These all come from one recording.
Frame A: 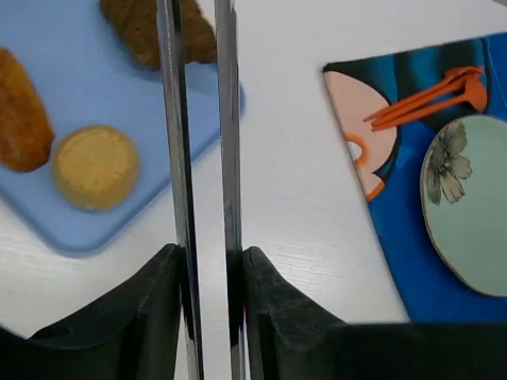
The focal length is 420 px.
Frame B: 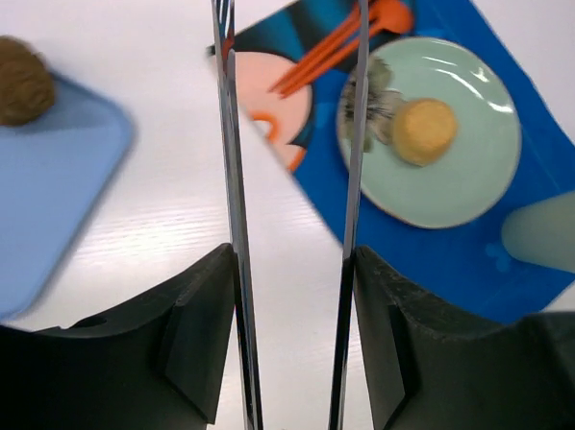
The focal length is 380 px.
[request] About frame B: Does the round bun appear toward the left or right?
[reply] right
